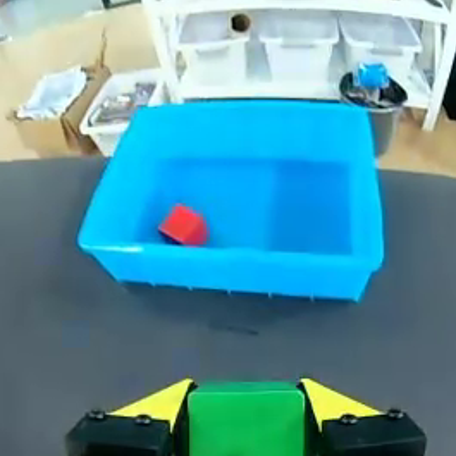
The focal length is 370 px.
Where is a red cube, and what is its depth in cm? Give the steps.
Location: (183, 224)
Edge pixels: (168, 217), (206, 240)
Span in pixels = √((206 - 168)² + (240 - 217)²) = 44 px
Actual span ≈ 3.9 cm
Depth = focal length × actual span / span in pixels = 370 × 3.9 / 44 = 32.8 cm
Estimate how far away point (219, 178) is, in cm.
36.4
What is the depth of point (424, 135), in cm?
139.3
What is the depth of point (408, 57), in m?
1.154
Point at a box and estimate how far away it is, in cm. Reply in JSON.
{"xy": [233, 267], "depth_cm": 25.7}
